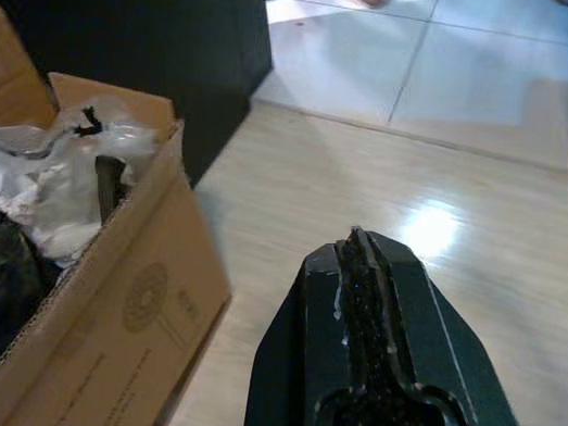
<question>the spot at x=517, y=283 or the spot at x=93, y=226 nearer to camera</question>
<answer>The spot at x=93, y=226.</answer>
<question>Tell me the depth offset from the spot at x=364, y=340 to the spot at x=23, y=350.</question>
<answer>27.3 cm.</answer>
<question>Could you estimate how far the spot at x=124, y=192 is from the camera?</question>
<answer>44.6 cm.</answer>
